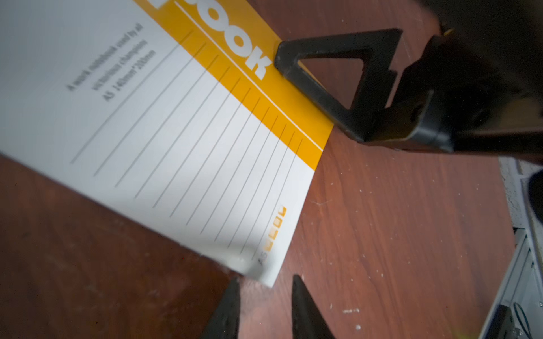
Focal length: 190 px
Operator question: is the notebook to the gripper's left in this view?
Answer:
Yes.
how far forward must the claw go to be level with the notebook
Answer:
Approximately 36 mm.
